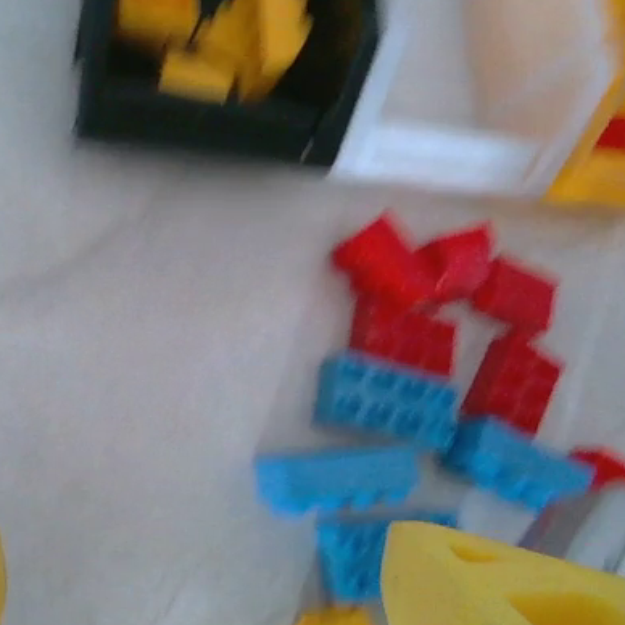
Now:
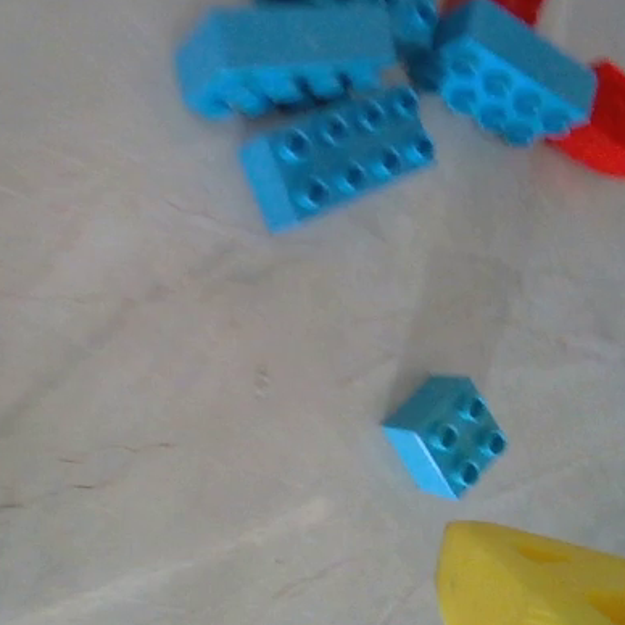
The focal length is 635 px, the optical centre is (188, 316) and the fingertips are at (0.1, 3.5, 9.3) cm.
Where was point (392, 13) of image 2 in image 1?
[419, 436]
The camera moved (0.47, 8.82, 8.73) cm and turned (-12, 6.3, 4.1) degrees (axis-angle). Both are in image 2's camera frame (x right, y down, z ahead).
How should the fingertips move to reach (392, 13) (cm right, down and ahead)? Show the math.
Match in image 1: (419, 436)
Lens distortion: small
Without the rotation = (419, 436) rotated by (12, -6.3, -4.1) degrees = (343, 286)
Disparity in y = 286 - 13 = 273 px
Pixels from centre = 286 - 316 = -30 px
Depth = (focal length * move down - pixels from centre * move ahead) / disparity = (635 * 8.82 - (-30) * 8.73) / 273 = (5600.7 - (-261.9)) / 273 = 5862.6 / 273 = 21.5 cm
Right of the camera: about 7.0 cm
Down from the camera: about -10.4 cm
From the fingertips = (right, down, depth) - fingertips = (7.0, -10.4, 21.5) - (0.1, 3.5, 9.3) = (6.9, -13.9, 12.2) cm
Between the fingers? no
